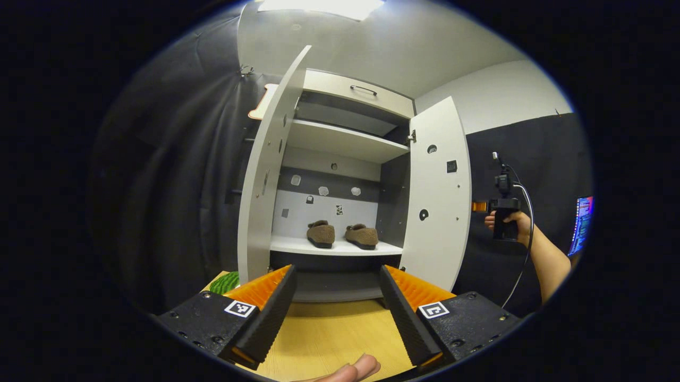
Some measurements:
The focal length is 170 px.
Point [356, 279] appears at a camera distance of 60.7 centimetres.
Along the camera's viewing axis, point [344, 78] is 55.5 centimetres out.
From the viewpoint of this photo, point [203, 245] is 58.8 centimetres away.
